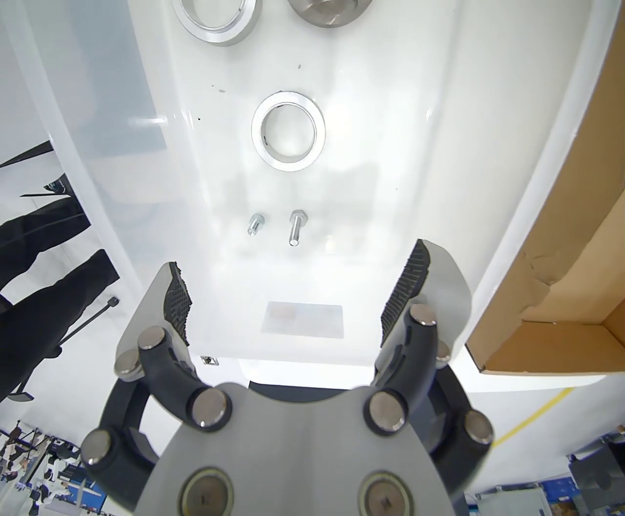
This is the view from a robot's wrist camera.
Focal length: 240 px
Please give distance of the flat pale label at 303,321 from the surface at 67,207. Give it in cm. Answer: approx 110 centimeters
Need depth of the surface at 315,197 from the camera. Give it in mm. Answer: About 192 millimeters.
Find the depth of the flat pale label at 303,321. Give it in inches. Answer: The flat pale label at 303,321 sits about 7 inches away.
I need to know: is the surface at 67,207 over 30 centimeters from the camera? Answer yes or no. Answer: yes
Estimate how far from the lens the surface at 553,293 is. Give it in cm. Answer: The surface at 553,293 sits about 22 centimeters away.
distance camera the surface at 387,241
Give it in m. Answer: The depth is 0.21 meters.
